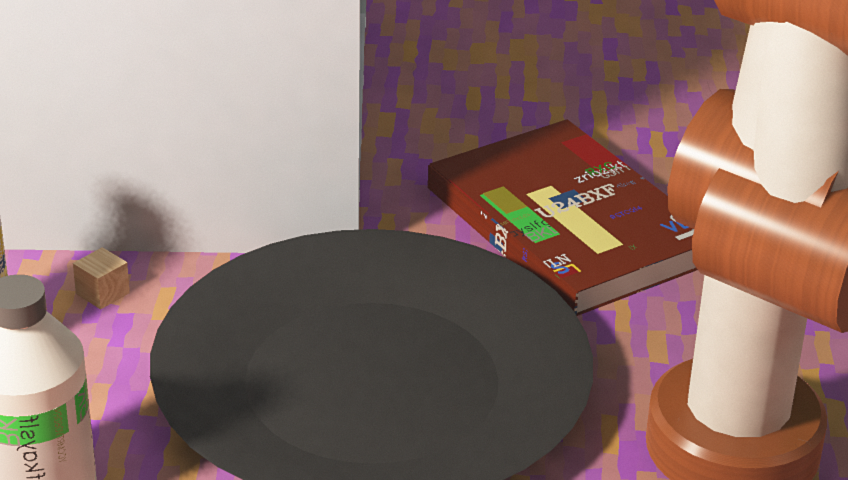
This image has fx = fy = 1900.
the cube seen at (x=101, y=278) depth from viewpoint: 1.2 m
the cube seen at (x=101, y=278) / the plate seen at (x=371, y=361) distance: 0.2 m
depth to the book seen at (x=567, y=214): 1.3 m
the spot at pixel (x=729, y=79) depth from viewpoint: 1.5 m
farther object (the spot at pixel (x=613, y=113) | the spot at pixel (x=196, y=318)): the spot at pixel (x=613, y=113)
the plate seen at (x=371, y=361) depth from viewpoint: 1.2 m
the spot at pixel (x=685, y=269) depth (from camera): 1.2 m
